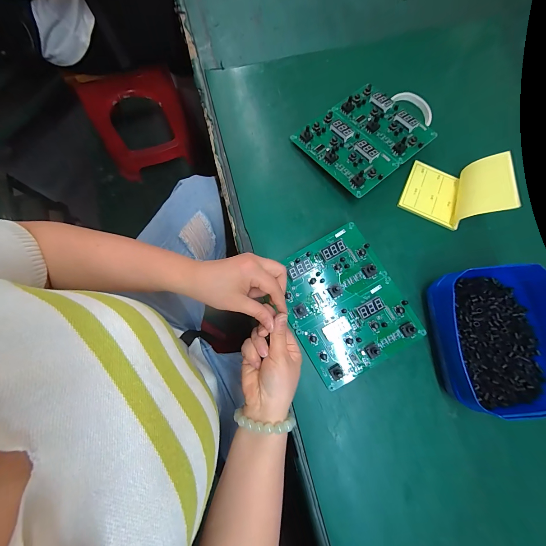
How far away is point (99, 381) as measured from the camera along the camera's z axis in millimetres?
202

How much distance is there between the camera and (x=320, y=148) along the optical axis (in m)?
0.467

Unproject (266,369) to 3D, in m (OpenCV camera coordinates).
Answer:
(-0.008, 0.116, 0.326)

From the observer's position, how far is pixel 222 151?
47.6cm

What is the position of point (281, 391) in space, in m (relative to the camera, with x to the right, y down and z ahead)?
(0.010, 0.139, 0.316)

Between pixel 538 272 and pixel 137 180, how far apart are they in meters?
1.322

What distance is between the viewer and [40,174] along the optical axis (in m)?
1.128

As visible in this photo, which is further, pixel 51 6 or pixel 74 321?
pixel 51 6

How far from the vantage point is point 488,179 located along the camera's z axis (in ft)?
1.402

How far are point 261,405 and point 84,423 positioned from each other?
185mm

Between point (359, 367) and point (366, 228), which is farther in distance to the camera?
point (366, 228)

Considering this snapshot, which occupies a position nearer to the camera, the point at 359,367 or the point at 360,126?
the point at 359,367

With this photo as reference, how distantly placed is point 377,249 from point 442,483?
35.0 centimetres

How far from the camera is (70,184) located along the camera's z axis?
1159mm

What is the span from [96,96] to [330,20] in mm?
710

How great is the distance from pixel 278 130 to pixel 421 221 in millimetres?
303

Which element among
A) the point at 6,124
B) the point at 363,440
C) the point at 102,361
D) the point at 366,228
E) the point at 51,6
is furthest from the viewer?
the point at 6,124

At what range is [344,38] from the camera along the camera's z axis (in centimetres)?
58.5

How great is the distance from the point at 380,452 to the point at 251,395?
0.218 m

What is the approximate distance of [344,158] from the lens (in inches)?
18.18

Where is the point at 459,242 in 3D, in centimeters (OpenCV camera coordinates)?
(31.3, -5.2, 45.5)

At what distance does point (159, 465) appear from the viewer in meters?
0.203

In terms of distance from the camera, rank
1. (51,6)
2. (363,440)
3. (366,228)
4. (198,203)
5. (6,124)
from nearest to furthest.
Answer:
(363,440)
(366,228)
(198,203)
(51,6)
(6,124)
